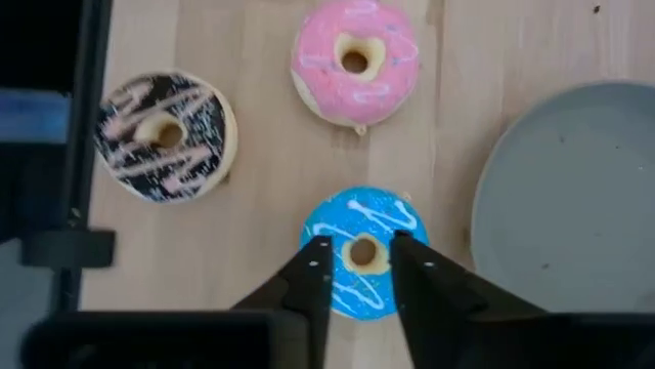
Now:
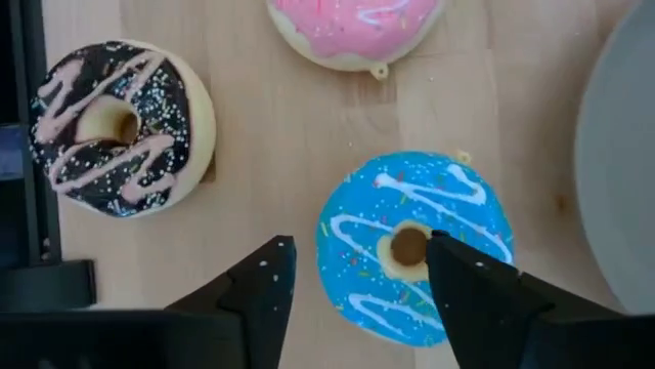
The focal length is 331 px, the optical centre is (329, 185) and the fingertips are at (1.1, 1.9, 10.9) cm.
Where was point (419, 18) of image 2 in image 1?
[391, 103]
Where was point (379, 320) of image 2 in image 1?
[336, 298]
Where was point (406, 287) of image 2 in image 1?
[357, 277]
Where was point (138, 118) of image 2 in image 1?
[184, 132]
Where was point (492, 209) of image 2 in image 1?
[420, 233]
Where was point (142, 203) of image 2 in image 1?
[178, 194]
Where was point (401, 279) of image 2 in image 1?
[354, 272]
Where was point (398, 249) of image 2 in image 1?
[355, 252]
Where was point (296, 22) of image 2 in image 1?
[311, 88]
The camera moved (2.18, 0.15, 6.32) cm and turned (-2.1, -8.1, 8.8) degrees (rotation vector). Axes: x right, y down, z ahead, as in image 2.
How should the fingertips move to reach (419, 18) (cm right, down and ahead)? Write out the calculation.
In image 1: (391, 103)
Lens distortion: small
With the camera's turn undone = (391, 103) rotated by (2.1, 8.1, -8.8) degrees = (427, 74)
Disparity in y = 74 − 18 = 56 px
Pixels from centre = 74 − 185 = -111 px
Depth = (focal length × move down − pixels from centre × move ahead) ÷ disparity = (331 × 0.15 − (-111) × 6.32) ÷ 56 = (49.65 − (-701.52)) ÷ 56 = 751.17 ÷ 56 = 13.4 cm
Right of the camera = (x − centre x) × depth ÷ focal length = (419 − 329) × 13.4 ÷ 331 = 3.6 cm
Down from the camera = (y − centre y) × depth ÷ focal length = (18 − 185) × 13.4 ÷ 331 = -6.8 cm
From the fingertips = (right, down, depth) − fingertips = (3.6, -6.8, 13.4) − (1.1, 1.9, 10.9) = (2.5, -8.7, 2.5) cm
Between the fingers? no
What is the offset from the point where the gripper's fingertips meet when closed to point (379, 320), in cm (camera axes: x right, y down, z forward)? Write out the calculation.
In image 1: (336, 298)
Lens distortion: small
With the camera's turn undone = (336, 298) rotated by (2.1, 8.1, -8.8) degrees = (399, 280)
Disparity in y = 280 − 320 = -40 px
Pixels from centre = 280 − 185 = 95 px
Depth = (focal length × move down − pixels from centre × move ahead) ÷ disparity = (331 × 0.15 − 95 × 6.32) ÷ (-40) = (49.65 − 600.4) ÷ (-40) = -550.75 ÷ (-40) = 13.8 cm
Right of the camera = (x − centre x) × depth ÷ focal length = (379 − 329) × 13.8 ÷ 331 = 2.1 cm
Down from the camera = (y − centre y) × depth ÷ focal length = (320 − 185) × 13.8 ÷ 331 = 5.6 cm
From the fingertips = (right, down, depth) − fingertips = (2.1, 5.6, 13.8) − (1.1, 1.9, 10.9) = (1.0, 3.7, 2.9) cm
Between the fingers? no
